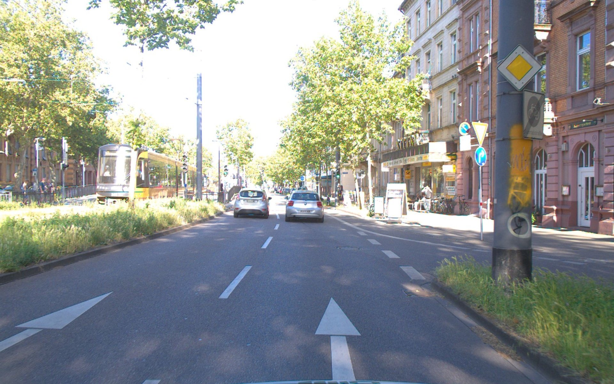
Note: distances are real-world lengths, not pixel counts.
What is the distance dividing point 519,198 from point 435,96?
44.2 ft

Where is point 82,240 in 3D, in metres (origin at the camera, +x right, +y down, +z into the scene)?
(-4.75, 1.01, 10.67)

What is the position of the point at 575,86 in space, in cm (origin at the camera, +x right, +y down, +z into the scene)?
(1055, -390, 2069)

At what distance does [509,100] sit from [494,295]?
74.6 feet

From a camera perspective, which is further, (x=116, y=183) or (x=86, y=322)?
(x=116, y=183)

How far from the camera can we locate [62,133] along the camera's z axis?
56.1 meters

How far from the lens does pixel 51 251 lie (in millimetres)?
9456

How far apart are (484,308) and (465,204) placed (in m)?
24.5

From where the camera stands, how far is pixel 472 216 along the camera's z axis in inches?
1145

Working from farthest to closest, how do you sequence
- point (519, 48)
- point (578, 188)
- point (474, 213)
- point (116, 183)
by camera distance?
point (474, 213) → point (116, 183) → point (578, 188) → point (519, 48)

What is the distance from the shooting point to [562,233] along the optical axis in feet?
61.4

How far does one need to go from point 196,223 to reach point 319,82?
13964 millimetres

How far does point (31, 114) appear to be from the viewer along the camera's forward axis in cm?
5188

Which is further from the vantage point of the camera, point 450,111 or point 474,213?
point 450,111

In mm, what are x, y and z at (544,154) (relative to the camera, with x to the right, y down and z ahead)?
(10450, -1481, 23262)

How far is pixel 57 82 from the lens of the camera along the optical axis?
2181 inches

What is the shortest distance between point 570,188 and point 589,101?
340cm

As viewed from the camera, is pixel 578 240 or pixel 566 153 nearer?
pixel 578 240

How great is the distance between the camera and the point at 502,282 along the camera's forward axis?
21.8ft

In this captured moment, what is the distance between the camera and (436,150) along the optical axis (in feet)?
106

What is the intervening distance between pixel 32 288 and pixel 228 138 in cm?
6419

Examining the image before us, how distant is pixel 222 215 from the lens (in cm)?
2730

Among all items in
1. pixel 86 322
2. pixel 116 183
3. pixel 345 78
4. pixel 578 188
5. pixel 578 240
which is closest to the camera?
pixel 86 322
